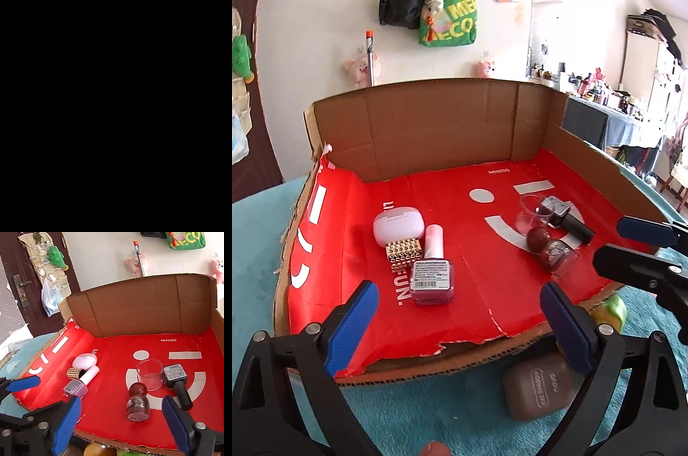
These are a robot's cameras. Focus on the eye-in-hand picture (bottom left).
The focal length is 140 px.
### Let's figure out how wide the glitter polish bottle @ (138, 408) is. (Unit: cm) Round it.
3cm

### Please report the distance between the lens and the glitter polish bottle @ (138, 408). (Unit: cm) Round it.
16cm

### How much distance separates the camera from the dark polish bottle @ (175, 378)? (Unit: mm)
188mm

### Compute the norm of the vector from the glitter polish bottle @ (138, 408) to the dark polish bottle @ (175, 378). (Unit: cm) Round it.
7cm

